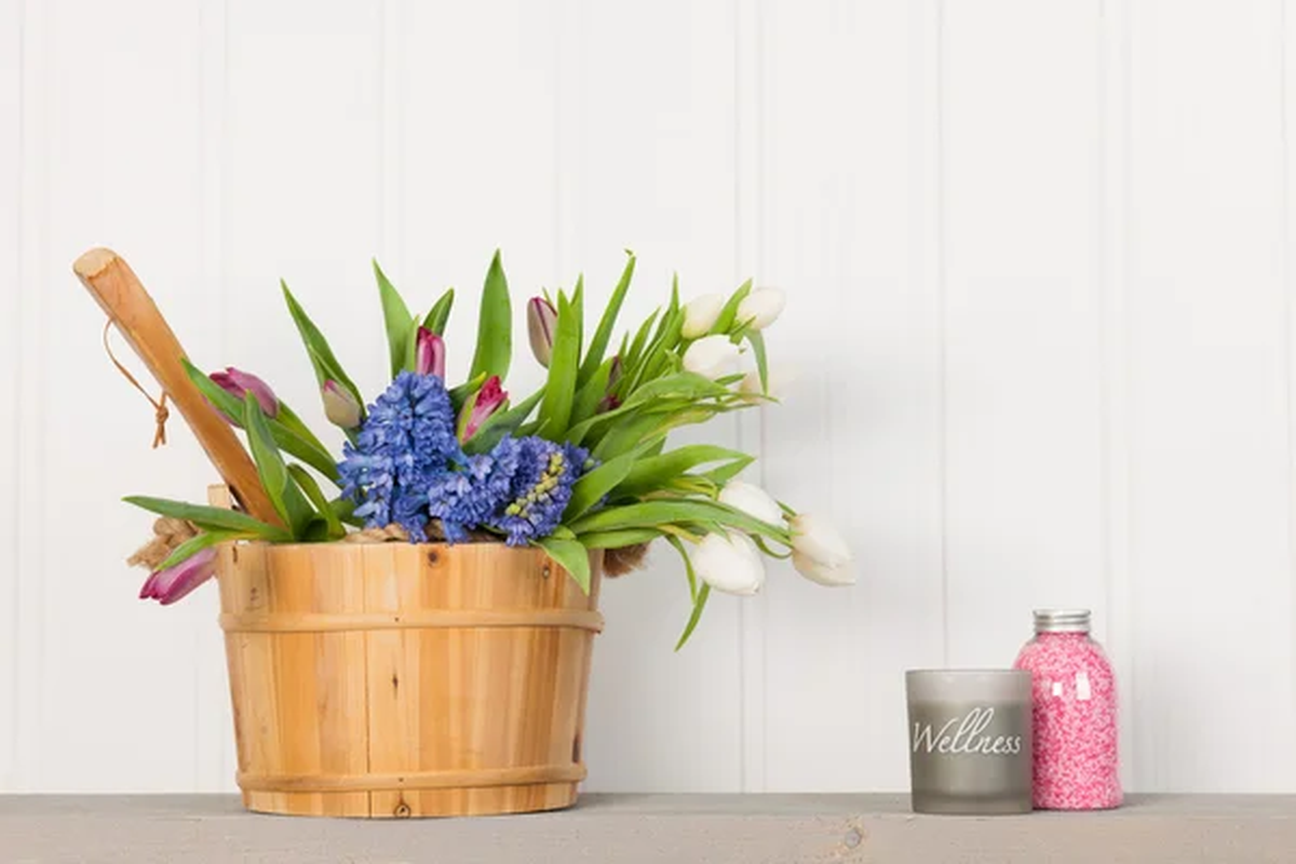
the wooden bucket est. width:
0.22m
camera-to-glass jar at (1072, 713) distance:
1.61m
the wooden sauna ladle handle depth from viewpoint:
1.61m
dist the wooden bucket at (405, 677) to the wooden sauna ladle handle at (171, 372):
0.25m
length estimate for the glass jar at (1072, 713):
0.13m
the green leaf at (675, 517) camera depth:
1.57m
